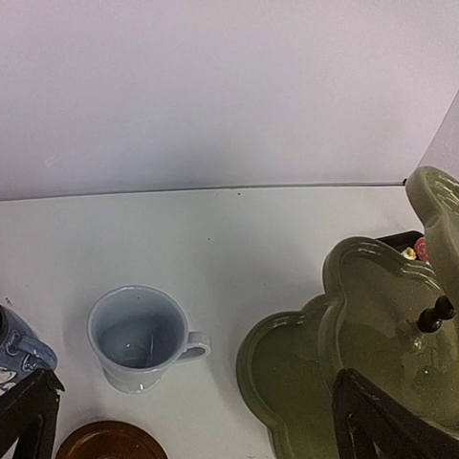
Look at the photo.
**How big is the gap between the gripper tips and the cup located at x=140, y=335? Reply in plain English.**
Distance from the fingertips to the cup located at x=140, y=335: 24.1 cm.

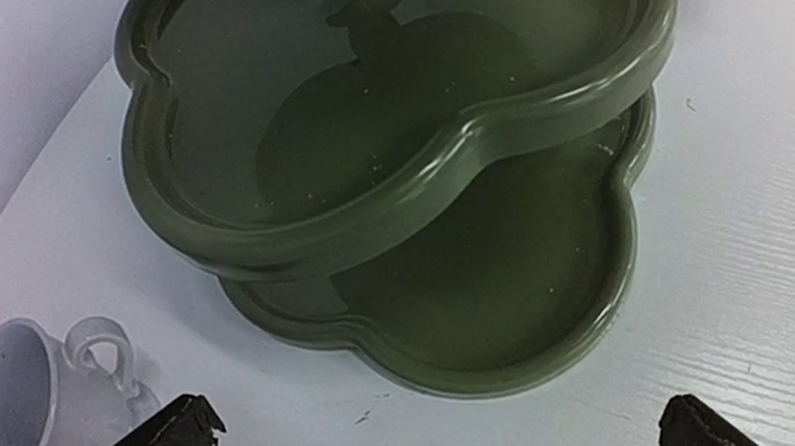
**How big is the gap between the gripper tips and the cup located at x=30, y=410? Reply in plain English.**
Distance from the fingertips to the cup located at x=30, y=410: 27.8 cm.

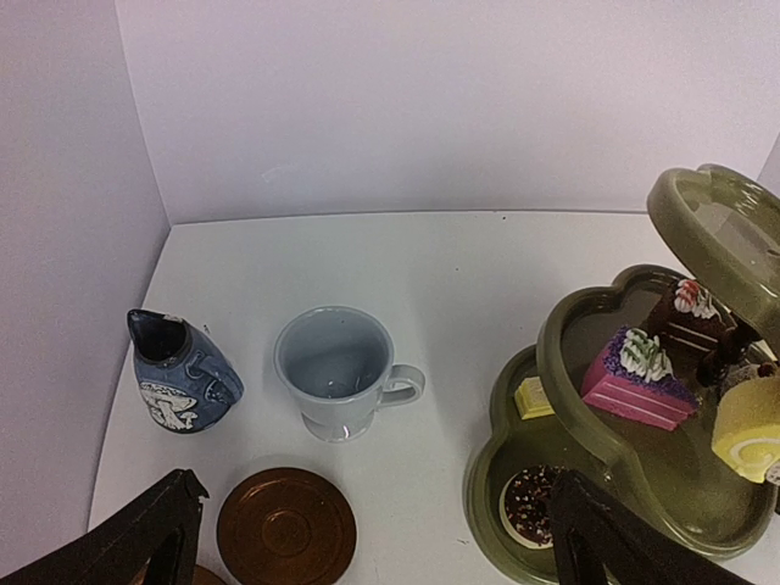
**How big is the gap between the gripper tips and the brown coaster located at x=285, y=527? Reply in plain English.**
Distance from the fingertips to the brown coaster located at x=285, y=527: 24.2 cm.

